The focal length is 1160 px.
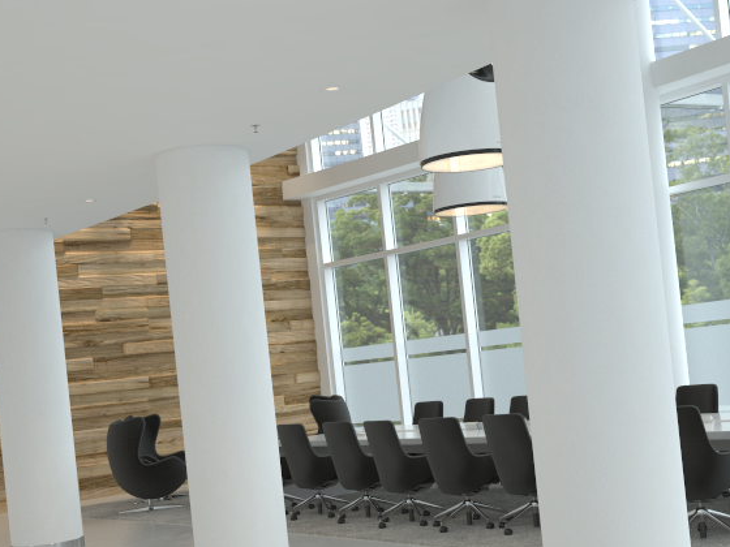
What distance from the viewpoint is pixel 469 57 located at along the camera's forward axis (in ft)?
21.3

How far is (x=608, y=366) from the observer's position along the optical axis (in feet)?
15.8

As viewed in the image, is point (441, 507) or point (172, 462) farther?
point (172, 462)

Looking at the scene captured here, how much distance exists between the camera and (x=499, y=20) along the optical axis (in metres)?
5.12

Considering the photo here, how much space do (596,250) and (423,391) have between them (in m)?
12.7

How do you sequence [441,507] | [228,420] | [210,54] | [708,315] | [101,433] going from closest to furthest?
[210,54] < [228,420] < [441,507] < [708,315] < [101,433]

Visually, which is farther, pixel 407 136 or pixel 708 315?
pixel 407 136

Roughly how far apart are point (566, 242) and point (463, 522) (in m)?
5.53

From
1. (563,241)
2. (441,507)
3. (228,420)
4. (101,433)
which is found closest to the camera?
(563,241)

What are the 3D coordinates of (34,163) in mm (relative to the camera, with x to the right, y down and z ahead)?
(-2285, -755, 8331)

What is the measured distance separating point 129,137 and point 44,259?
159 inches

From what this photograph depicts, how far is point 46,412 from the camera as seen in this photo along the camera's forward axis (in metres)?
11.2

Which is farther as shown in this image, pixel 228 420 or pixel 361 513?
pixel 361 513

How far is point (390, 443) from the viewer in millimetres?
10106

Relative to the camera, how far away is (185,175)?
26.9 feet

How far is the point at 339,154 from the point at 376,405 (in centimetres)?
406

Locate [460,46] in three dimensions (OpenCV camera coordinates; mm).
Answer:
(515, -1209, 6234)

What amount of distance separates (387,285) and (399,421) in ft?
6.91

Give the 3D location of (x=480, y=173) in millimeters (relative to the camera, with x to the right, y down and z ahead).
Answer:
(1267, -1087, 12680)

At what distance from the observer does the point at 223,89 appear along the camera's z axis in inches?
265

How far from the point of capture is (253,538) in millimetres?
7989

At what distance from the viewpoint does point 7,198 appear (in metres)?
9.63

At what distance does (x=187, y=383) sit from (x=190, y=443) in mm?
420
